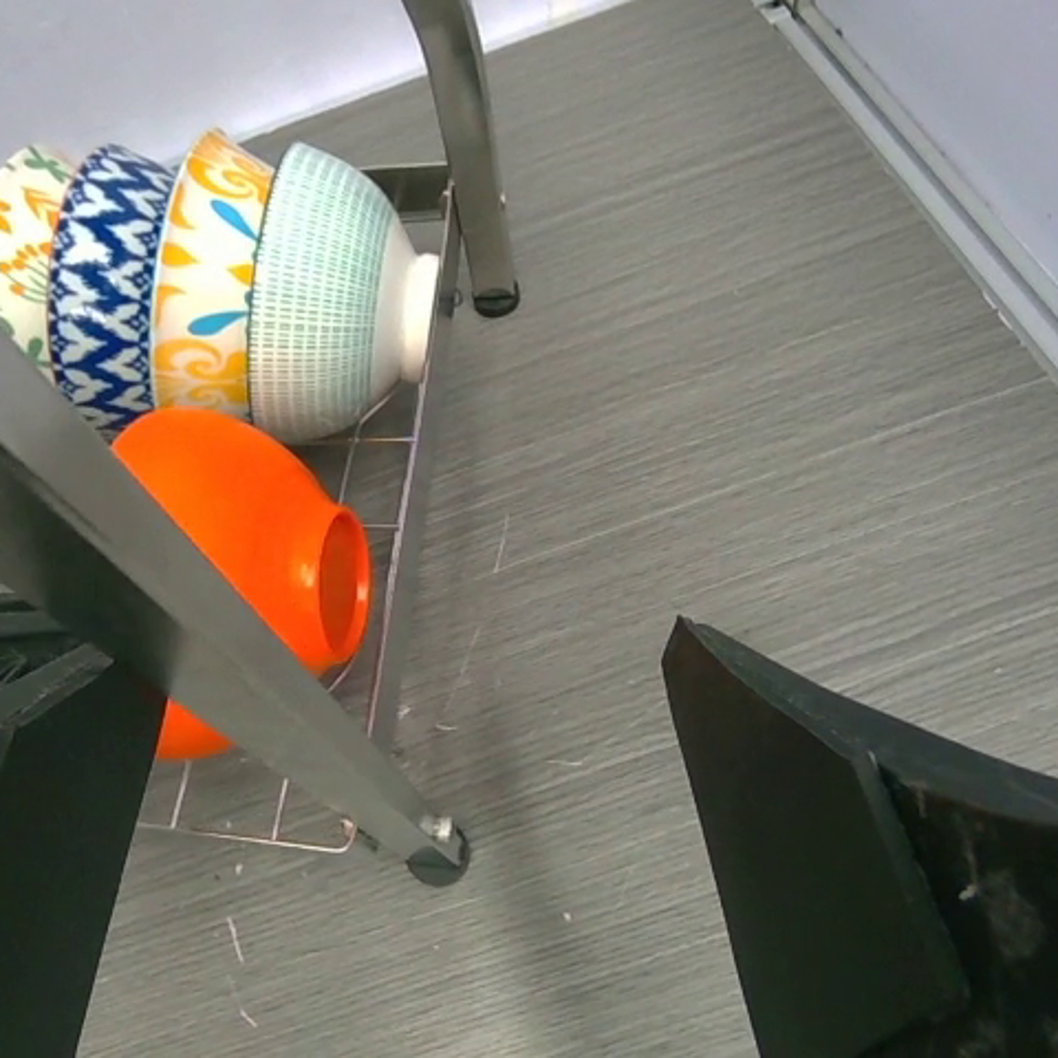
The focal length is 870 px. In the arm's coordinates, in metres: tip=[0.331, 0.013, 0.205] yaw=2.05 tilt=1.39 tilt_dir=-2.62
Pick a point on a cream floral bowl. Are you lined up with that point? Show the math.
Cream floral bowl: at (9, 241)
Going straight down, the gripper lands at: (531, 840)
Gap right in the image: about -0.161 m
Gap up in the image: about 0.185 m
Image right, in the arm's axes = (cos(yaw), sin(yaw)) = (cos(2.05), sin(2.05)) = (-0.461, 0.887)
Image up, in the arm's axes = (-sin(yaw), cos(yaw)) = (-0.887, -0.461)
Move = gap right * image right + gap up * image up = -0.161 * (-0.461, 0.887) + 0.185 * (-0.887, -0.461) = (-0.090, -0.228) m
Target = tip + move = (0.331, 0.013) + (-0.090, -0.228) = (0.241, -0.215) m
Distance to move = sqrt((-0.090)^2 + (-0.228)^2) = 0.245 m
Lined up (within 0.02 m)? 0.245 >= 0.02, so no
